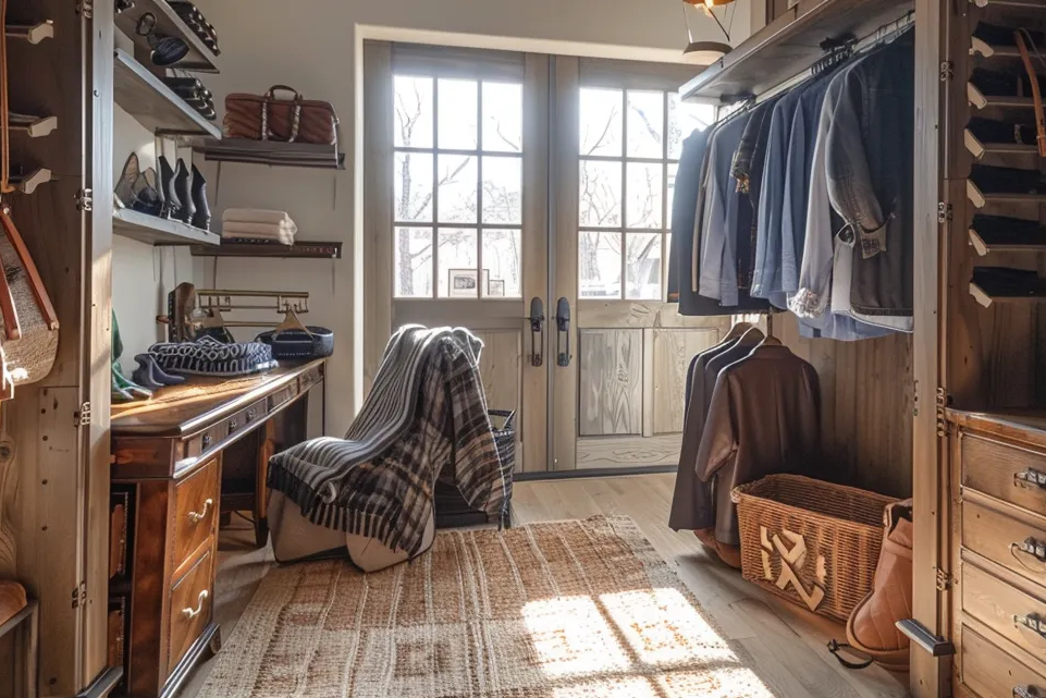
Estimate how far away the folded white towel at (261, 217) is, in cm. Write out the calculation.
Opposite edges: (221, 216), (293, 220)
True size ≈ 28.4 cm
Size in pixels = √((293 - 221)² + (220 - 216)²) = 72 px
Focal length ≈ 810 px
Distance = focal length · true size / size in pixels = 810 · 28.4 / 72 = 319.5 cm
